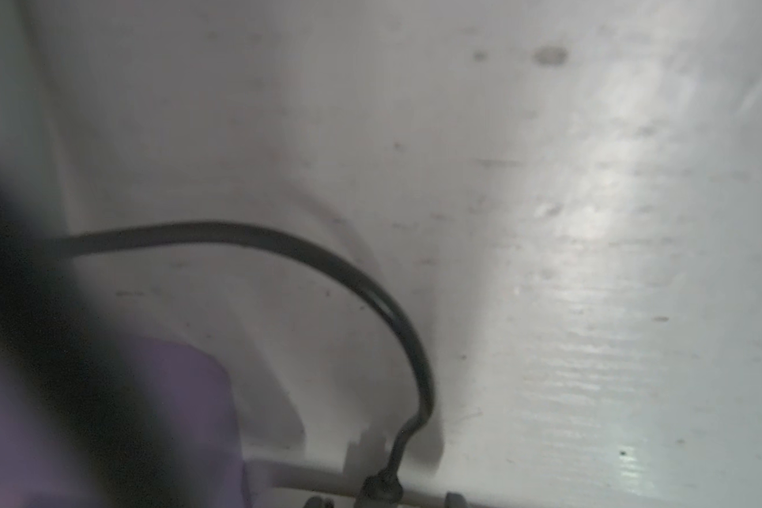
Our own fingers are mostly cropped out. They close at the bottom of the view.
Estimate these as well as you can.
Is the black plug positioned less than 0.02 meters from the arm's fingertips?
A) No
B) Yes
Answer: B) Yes
